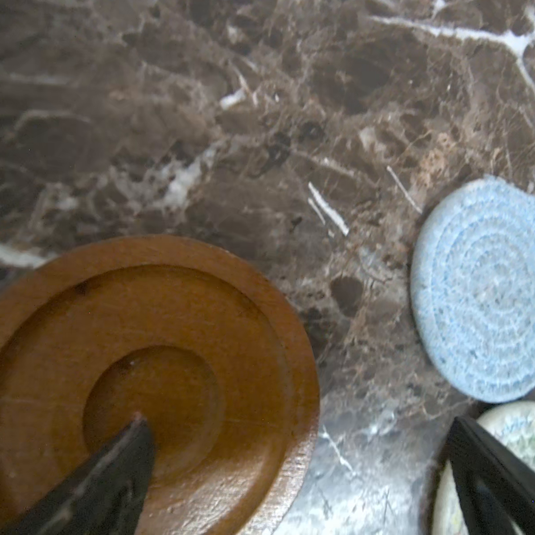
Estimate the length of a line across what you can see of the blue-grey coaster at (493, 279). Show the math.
Real size: about 10.4 cm
Edge pixels: (479, 399), (504, 181)
Size in the image = sqrt((504 - 479)^2 + (399 - 181)^2) = 219 px
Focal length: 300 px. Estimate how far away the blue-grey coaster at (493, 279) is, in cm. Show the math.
Depth = focal length * real size / size in the image = 300 * 10.4 / 219 = 14.2 cm
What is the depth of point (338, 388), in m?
0.125
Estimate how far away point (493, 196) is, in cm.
15.5
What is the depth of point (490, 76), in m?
0.168
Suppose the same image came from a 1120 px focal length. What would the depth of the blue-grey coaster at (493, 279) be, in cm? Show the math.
Depth = focal length * real size / size in the image = 1120 * 10.4 / 219 = 53.2 cm
